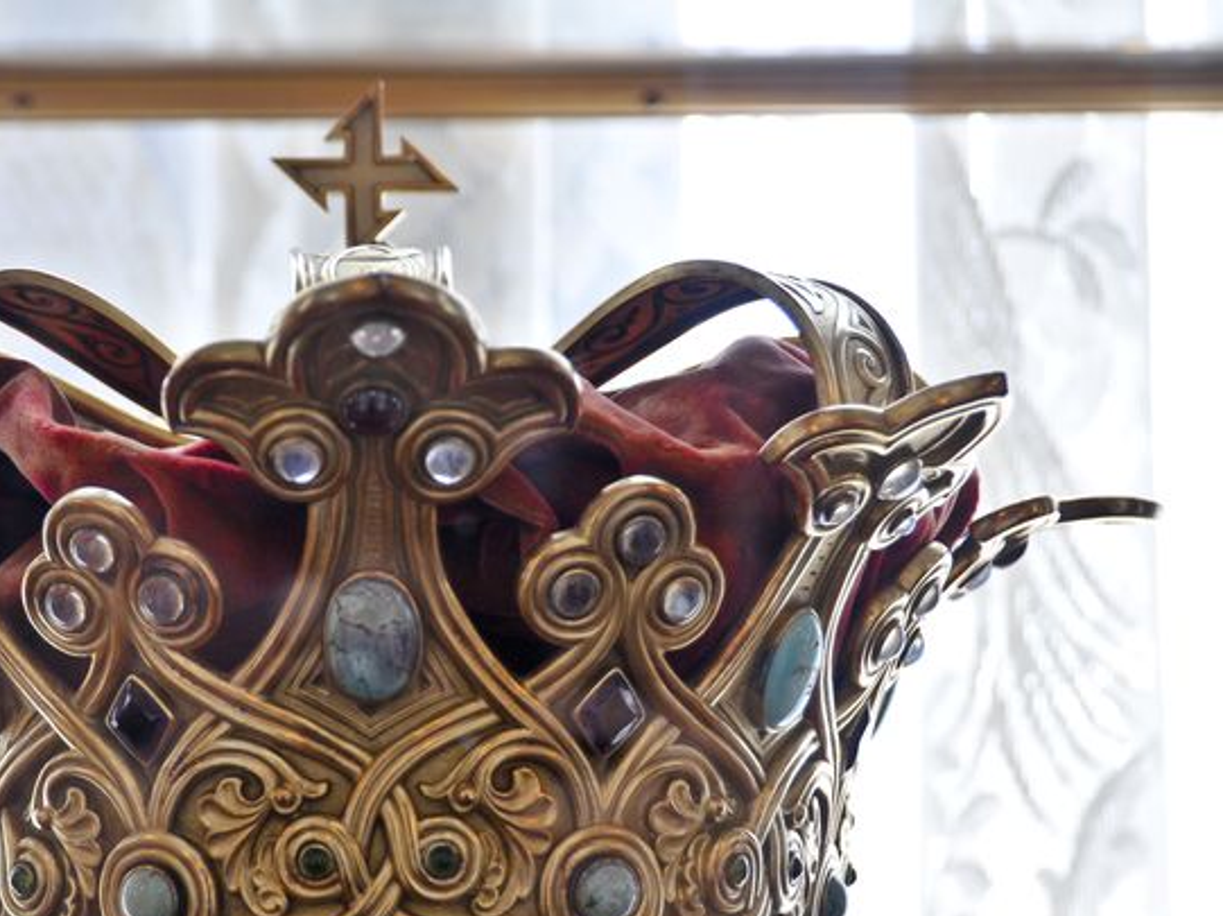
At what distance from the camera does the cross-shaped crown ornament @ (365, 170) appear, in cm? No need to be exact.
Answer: 74 centimetres.
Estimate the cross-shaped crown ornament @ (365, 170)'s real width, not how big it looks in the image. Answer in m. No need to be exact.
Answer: 0.04 metres.
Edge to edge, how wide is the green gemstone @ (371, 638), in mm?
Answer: 19 millimetres.
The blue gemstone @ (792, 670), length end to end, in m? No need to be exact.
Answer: 0.03 metres.
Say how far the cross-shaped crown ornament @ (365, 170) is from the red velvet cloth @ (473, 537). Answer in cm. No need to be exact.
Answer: 13 centimetres.
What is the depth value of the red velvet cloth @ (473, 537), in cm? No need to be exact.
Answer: 65 centimetres.
